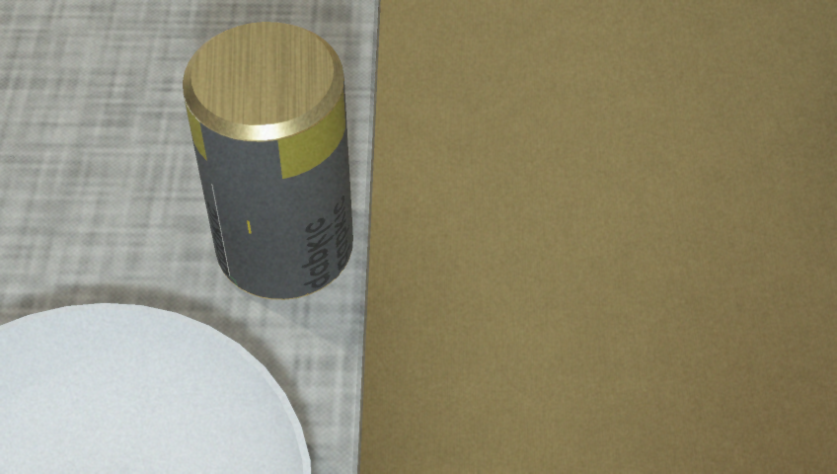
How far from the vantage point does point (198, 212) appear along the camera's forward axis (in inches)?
25.14

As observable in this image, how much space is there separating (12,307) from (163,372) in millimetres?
96

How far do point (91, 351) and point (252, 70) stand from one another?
141mm

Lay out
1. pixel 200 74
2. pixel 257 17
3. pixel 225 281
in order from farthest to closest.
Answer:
pixel 257 17 > pixel 225 281 > pixel 200 74

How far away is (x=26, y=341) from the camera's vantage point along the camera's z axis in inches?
21.58

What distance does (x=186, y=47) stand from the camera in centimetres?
70.5

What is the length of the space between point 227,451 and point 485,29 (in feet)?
4.48

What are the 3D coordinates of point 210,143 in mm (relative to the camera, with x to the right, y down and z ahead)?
(-84, -38, 524)

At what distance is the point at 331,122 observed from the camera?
527 mm

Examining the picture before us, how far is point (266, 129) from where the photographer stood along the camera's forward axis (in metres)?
0.51

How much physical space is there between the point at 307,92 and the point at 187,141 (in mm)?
162

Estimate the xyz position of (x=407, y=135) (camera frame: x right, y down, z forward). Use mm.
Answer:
(-15, -135, 1725)

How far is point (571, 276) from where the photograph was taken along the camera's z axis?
62.68 inches

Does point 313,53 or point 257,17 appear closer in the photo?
point 313,53

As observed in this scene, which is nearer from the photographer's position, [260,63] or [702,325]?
[260,63]

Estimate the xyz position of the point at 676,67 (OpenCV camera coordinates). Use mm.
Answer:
(359, -235, 1802)

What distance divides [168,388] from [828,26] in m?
1.51

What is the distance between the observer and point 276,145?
1.692 ft

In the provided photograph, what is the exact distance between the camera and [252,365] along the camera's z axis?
532 mm

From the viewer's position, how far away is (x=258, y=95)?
1.708 ft

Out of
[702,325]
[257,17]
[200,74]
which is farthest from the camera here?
[702,325]

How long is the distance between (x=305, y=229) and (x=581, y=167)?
3.815ft

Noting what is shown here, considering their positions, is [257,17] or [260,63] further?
[257,17]
